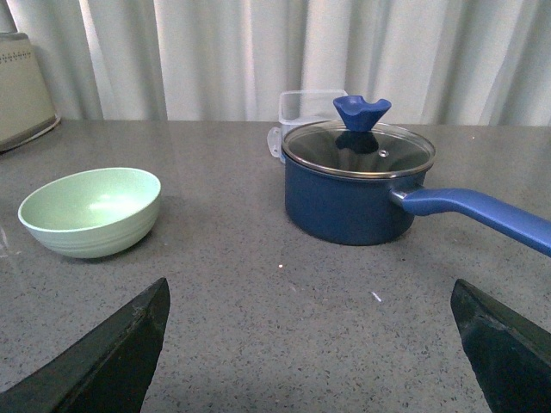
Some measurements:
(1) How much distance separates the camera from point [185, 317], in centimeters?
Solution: roughly 29.0 cm
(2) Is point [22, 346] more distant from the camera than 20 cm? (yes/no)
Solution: yes
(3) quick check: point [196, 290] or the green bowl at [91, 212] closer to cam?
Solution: point [196, 290]
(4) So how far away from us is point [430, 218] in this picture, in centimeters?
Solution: roughly 42.2 cm
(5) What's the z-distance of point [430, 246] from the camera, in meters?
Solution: roughly 0.375 m
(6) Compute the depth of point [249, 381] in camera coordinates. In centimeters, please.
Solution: roughly 24.1 cm
